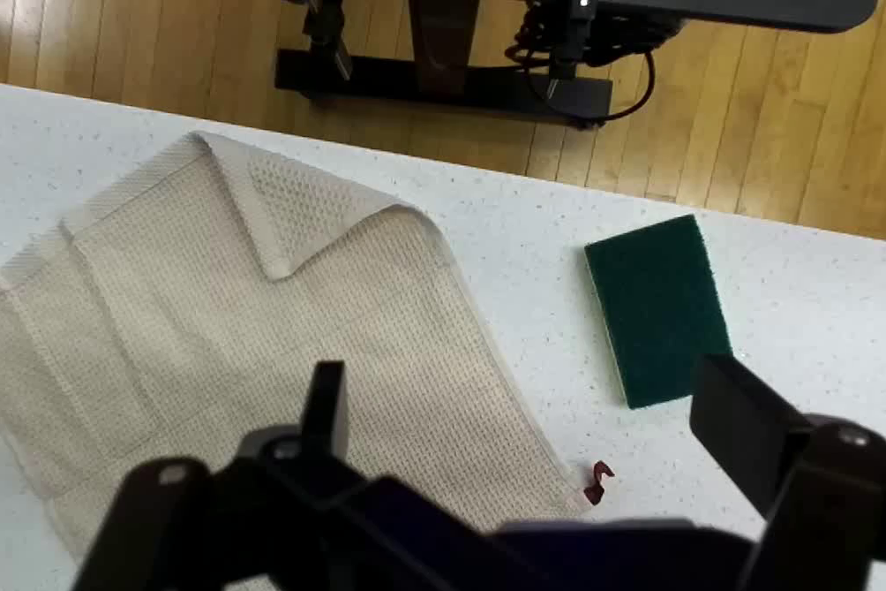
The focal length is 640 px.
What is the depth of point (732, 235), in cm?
41.4
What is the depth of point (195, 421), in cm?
44.4
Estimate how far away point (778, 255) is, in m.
0.414
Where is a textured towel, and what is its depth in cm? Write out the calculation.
Location: (140, 338)
Edges: (56, 527), (459, 276)
Size in the image = sqrt((459 - 56)^2 + (527 - 276)^2) = 475 px
Real size: about 33.2 cm
Distance from the camera = focal length * real size / size in the image = 640 * 33.2 / 475 = 44.7 cm
